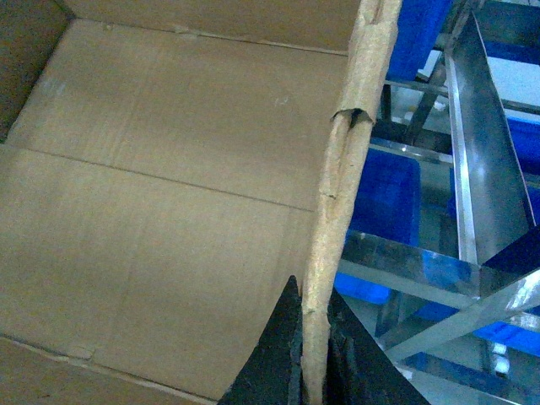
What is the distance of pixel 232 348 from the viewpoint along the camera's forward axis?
0.236 meters

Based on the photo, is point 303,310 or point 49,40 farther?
point 49,40

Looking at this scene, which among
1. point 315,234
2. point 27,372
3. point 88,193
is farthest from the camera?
point 88,193

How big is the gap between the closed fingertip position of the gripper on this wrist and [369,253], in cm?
26.3

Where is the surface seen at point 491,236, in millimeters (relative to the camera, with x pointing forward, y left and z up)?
(375, -240, -28)

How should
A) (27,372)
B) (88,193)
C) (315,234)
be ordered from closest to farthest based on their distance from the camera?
1. (315,234)
2. (27,372)
3. (88,193)

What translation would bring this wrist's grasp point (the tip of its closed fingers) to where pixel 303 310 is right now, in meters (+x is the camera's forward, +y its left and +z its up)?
(-0.022, 0.003, 0.000)

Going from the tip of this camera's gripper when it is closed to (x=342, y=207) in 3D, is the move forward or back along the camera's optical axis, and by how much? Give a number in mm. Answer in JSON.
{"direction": "back", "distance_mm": 25}

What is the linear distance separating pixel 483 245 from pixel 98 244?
0.395 metres

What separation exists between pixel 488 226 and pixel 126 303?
387 mm

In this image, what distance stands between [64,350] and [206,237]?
13.2 centimetres

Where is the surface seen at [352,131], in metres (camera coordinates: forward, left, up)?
(0.083, -0.019, 0.020)

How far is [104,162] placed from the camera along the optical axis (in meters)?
0.291

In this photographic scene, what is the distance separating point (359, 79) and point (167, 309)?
0.726 ft

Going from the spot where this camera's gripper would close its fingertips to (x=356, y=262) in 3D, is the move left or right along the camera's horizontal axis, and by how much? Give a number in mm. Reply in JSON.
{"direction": "right", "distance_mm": 73}

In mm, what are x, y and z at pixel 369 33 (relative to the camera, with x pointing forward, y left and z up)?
(89, -25, 47)

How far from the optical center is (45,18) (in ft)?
1.027

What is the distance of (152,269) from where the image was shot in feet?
0.854

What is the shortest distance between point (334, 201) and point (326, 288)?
2.1cm

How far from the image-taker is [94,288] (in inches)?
10.29

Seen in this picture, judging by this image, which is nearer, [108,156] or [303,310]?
[303,310]

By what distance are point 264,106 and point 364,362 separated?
26.1 cm

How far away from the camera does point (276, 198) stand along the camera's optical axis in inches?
10.60

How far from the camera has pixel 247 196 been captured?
27.2 centimetres

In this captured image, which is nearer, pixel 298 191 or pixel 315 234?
pixel 315 234

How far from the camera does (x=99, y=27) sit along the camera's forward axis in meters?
0.335

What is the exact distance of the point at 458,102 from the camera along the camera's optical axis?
653 millimetres
